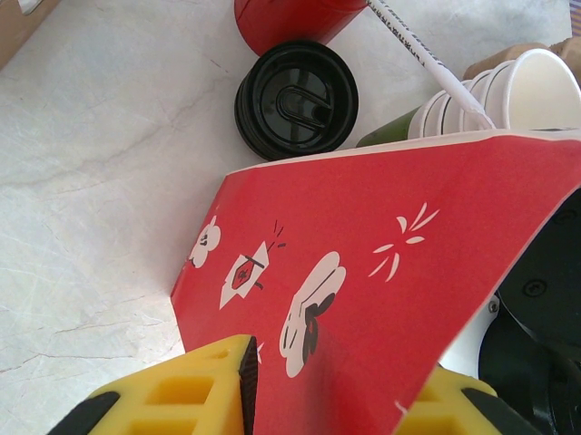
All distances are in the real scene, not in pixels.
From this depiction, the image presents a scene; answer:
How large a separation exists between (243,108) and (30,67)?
0.490ft

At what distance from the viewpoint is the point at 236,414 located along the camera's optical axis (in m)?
0.07

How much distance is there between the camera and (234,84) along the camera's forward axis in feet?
1.02

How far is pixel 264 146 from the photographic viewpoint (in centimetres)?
27.9

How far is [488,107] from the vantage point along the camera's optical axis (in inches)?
8.29

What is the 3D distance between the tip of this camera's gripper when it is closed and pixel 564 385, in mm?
132

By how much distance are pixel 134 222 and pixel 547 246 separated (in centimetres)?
25.4

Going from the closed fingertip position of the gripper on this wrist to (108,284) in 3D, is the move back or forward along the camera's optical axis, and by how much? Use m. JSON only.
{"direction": "forward", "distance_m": 0.168}

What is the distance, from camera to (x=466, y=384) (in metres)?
0.06

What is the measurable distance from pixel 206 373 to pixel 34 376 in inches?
9.52

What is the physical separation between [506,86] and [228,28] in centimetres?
22.6

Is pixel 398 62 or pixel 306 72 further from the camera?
pixel 398 62

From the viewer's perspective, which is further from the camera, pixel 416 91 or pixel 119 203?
pixel 416 91

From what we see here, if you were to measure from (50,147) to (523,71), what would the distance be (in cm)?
32.0

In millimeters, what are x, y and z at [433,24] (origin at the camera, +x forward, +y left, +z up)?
(425, -178, 235)

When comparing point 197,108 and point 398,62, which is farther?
point 398,62

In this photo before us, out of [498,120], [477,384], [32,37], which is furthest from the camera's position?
[32,37]

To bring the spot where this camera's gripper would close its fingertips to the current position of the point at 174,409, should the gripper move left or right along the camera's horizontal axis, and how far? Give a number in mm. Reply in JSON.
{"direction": "left", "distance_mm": 19}

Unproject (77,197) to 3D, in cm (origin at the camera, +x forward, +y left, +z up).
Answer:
(25.4, 14.9, 1.6)

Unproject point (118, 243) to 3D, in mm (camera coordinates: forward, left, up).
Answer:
(265, 125, -18)

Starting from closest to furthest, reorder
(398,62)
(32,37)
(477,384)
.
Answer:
1. (477,384)
2. (32,37)
3. (398,62)

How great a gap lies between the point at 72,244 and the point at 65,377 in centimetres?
9.3

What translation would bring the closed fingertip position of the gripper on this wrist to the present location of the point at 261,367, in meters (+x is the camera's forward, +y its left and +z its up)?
(0.012, 0.008, -0.009)

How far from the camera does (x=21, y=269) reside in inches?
9.37

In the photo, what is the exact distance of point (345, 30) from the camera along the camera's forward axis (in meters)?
0.37

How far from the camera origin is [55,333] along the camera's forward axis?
0.804 ft

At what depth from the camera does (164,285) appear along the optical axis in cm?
27.8
